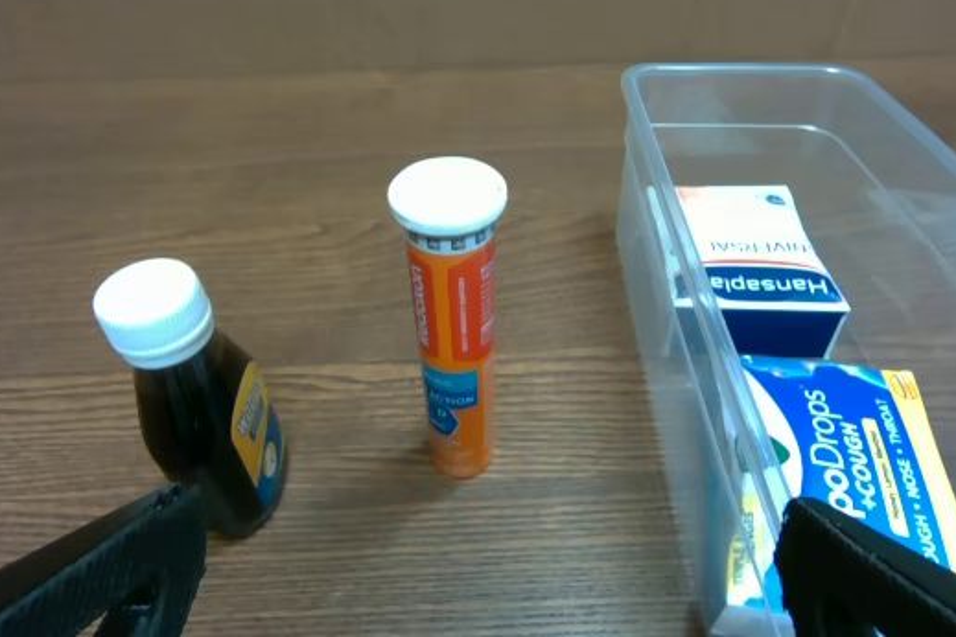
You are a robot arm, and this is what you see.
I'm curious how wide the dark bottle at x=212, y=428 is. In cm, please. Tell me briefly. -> Around 4.3 cm across.
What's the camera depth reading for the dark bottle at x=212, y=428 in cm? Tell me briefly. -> Estimated at 19.6 cm.
